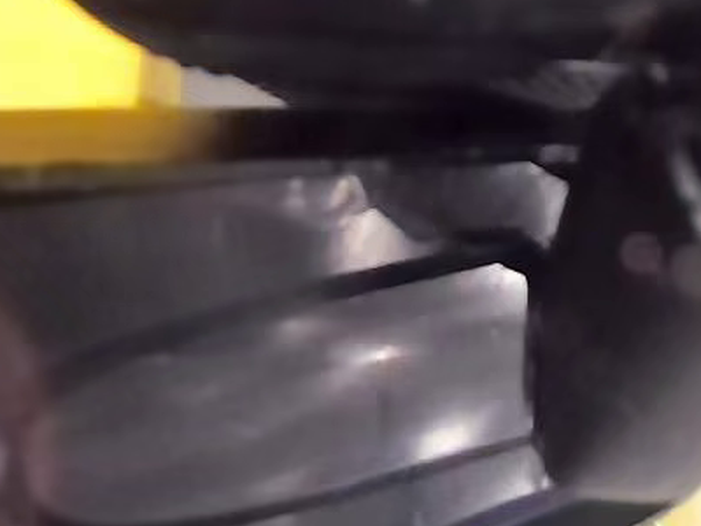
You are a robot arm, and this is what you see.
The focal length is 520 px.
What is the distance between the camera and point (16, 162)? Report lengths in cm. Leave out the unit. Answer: 6.3
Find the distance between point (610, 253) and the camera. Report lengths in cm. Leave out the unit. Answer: 6.0
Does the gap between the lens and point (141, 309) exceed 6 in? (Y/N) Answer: N
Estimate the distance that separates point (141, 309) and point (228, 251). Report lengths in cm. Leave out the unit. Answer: 1.6
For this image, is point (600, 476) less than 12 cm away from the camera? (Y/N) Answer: Y
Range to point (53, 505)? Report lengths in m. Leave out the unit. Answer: 0.102
